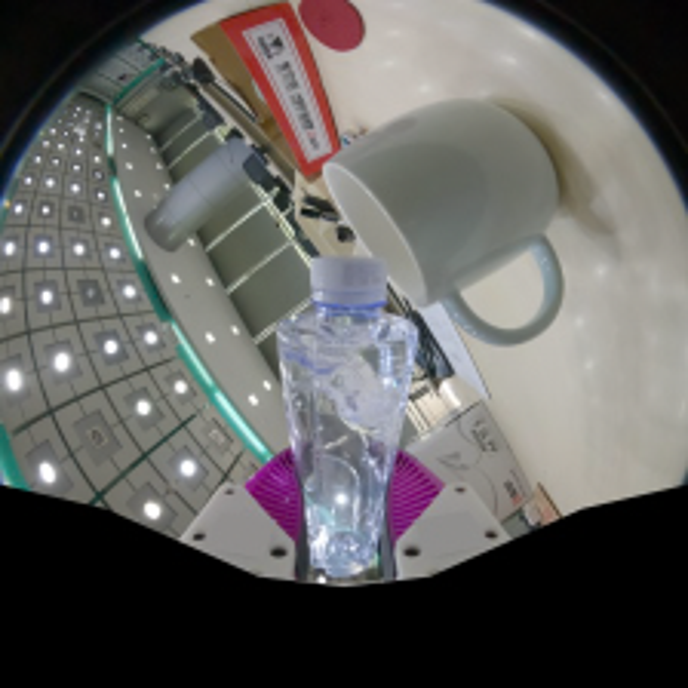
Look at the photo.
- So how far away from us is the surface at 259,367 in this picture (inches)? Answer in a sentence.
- The distance from the camera to the surface at 259,367 is 200.9 in.
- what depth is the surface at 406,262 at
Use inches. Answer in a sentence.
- The surface at 406,262 sits 5.4 in from the camera.
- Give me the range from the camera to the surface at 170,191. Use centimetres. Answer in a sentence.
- Along the camera's viewing axis, the surface at 170,191 is 338.7 cm out.
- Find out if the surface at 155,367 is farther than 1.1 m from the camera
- Yes
